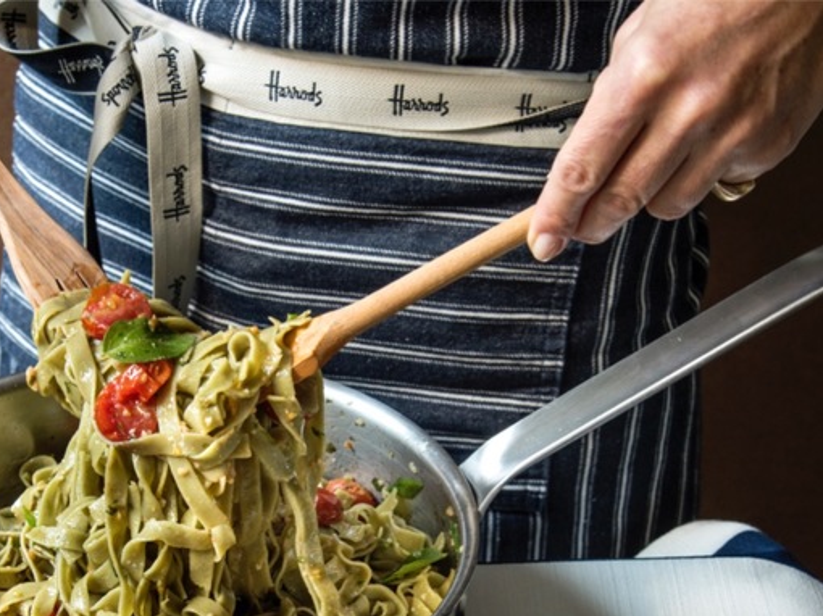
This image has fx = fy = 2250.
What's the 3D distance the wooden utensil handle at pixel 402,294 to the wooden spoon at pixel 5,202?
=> The distance is about 186 mm.
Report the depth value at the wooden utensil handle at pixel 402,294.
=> Roughly 874 mm from the viewpoint.
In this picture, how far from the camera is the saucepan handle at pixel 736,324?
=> About 925 mm.
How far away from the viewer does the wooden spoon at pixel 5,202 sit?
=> Roughly 948 mm.
